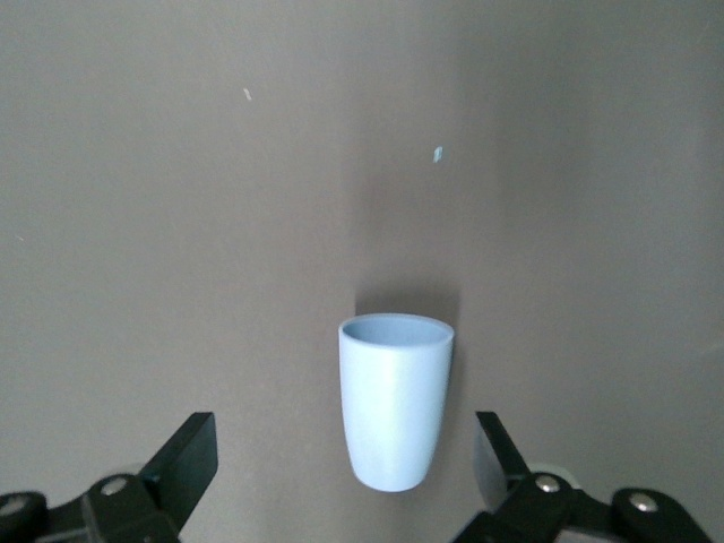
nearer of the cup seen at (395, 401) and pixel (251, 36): The cup seen at (395, 401)
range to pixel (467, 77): 12.9 inches
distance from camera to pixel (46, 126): 12.9 inches
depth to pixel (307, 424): 13.3 inches
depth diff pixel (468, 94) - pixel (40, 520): 9.1 inches
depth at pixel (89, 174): 13.0 inches
